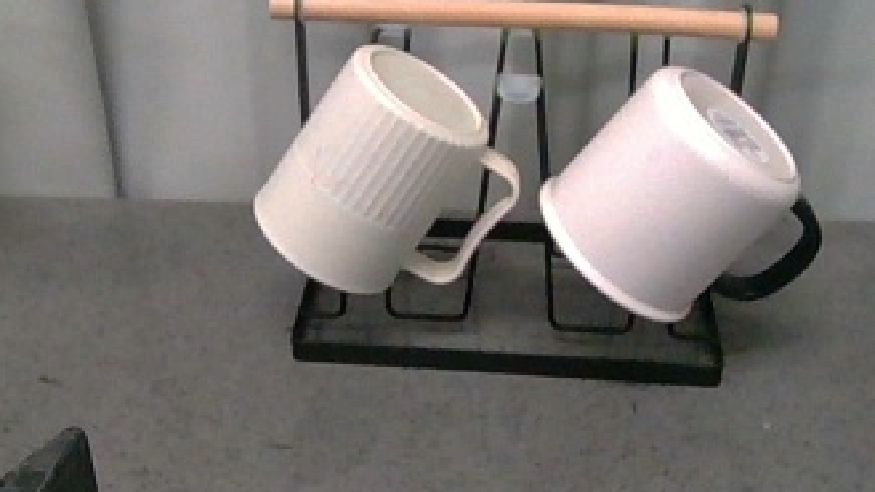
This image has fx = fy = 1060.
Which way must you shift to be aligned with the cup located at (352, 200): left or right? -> left
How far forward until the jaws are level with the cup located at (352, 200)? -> 0.351 meters
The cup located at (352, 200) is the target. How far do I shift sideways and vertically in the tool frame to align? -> 0.041 meters left and 0.167 meters down
